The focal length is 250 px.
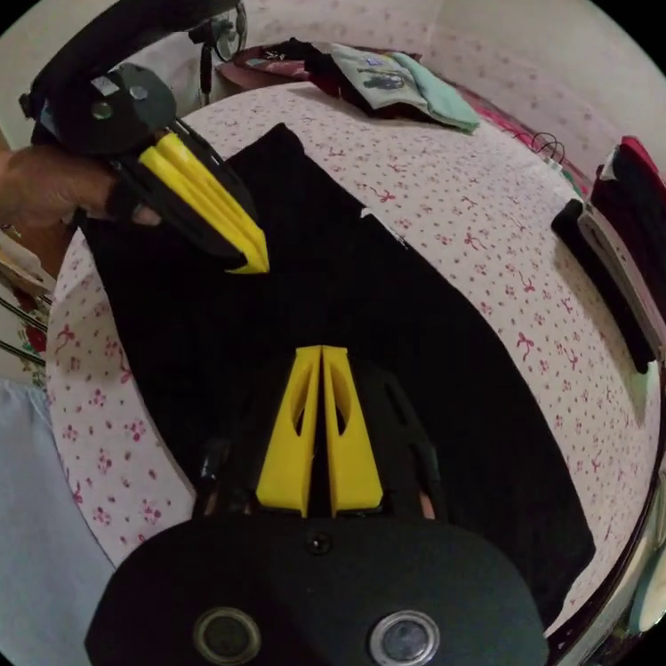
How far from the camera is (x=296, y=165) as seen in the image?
0.237 metres

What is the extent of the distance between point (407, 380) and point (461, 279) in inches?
4.95

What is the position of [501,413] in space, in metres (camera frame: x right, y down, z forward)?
(0.133, 0.060, 0.163)

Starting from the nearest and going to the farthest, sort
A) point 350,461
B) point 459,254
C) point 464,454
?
point 350,461 → point 464,454 → point 459,254

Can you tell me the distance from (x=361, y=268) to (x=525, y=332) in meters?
0.181

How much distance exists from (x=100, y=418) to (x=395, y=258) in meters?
0.269

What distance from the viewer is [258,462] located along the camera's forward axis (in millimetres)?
63

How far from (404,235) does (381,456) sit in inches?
8.70

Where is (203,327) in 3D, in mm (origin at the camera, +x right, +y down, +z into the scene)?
(-89, -5, 155)

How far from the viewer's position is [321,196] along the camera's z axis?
0.222 meters

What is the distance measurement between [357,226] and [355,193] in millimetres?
71

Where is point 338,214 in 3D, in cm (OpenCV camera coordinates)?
(0.6, -10.8, 21.4)

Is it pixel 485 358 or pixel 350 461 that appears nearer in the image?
pixel 350 461

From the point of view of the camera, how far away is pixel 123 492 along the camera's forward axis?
0.366 feet

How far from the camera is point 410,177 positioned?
0.930ft

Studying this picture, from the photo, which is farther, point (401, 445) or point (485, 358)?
point (485, 358)

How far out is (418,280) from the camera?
196 millimetres

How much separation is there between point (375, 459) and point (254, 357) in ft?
0.364

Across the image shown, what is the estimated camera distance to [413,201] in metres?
0.261

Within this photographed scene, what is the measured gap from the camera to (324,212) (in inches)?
8.37

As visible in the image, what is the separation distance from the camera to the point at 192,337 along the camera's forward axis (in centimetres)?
15.2

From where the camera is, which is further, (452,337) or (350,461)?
(452,337)

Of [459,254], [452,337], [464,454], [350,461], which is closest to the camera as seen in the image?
[350,461]
